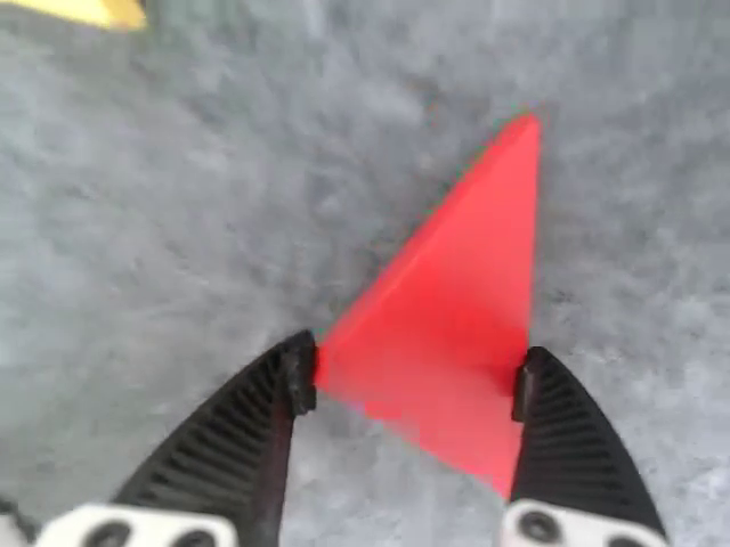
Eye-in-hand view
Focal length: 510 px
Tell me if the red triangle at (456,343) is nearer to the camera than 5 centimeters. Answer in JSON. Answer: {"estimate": false}
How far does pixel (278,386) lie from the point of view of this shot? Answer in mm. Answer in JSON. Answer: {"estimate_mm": 104}
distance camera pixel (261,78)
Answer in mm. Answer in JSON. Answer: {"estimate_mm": 101}
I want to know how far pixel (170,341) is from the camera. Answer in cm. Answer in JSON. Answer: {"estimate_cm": 12.7}
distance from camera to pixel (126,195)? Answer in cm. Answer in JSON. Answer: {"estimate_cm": 11.1}
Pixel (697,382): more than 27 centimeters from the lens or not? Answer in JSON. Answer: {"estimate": false}
